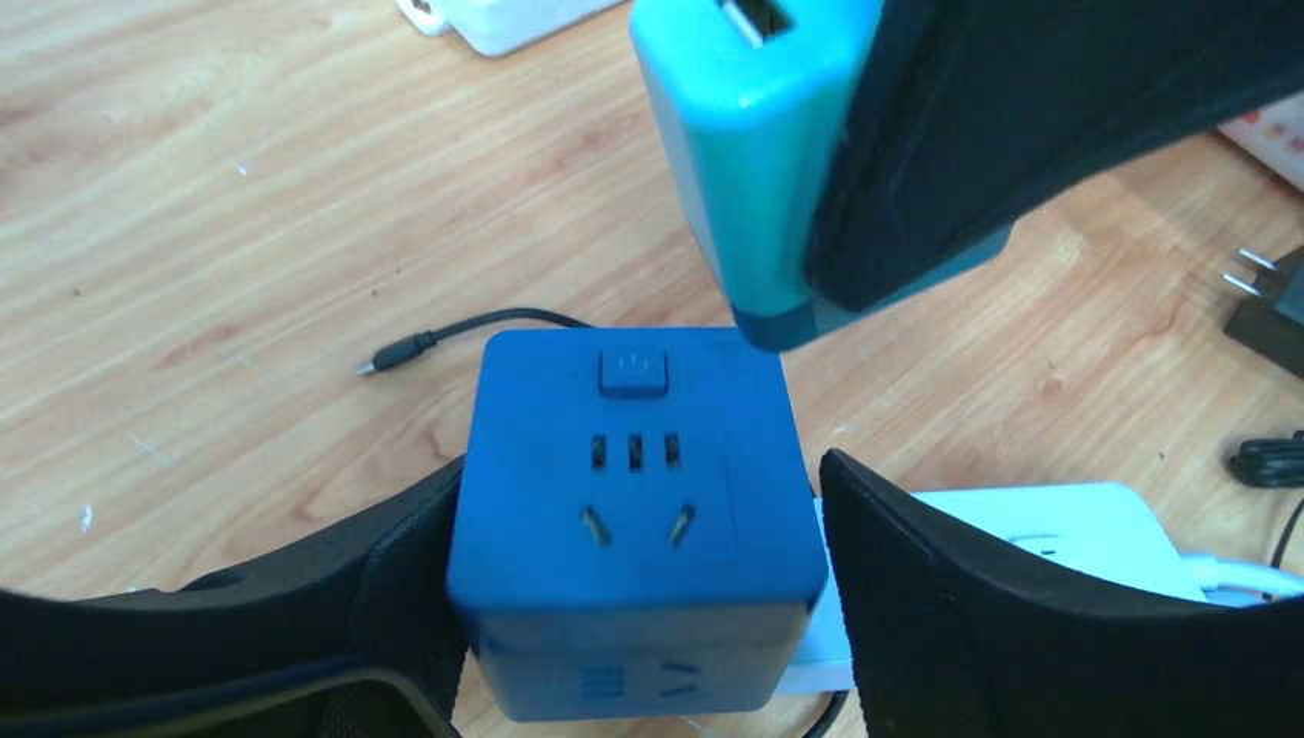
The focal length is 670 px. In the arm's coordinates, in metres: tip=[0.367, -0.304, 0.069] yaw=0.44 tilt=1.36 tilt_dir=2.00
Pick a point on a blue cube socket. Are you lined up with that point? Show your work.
Blue cube socket: pixel (640, 568)
Going straight down, the gripper lands at: (660, 458)
Error right in the image ≈ -0.005 m
Error up in the image ≈ -0.033 m
Image right, in the arm's axes = (cos(yaw), sin(yaw)) = (cos(0.44), sin(0.44)) = (0.905, 0.426)
Image up, in the arm's axes = (-sin(yaw), cos(yaw)) = (-0.426, 0.905)
Move = error right · image right + error up · image up = -0.005 · (0.905, 0.426) + (-0.033) · (-0.426, 0.905) = (0.010, -0.032) m
Target = tip + move = (0.367, -0.304) + (0.010, -0.032) = (0.377, -0.336) m
Length of the move = √(0.010² + (-0.032)²) = 0.034 m
Lined up (within 0.02 m)? 0.034 ≥ 0.02, so no
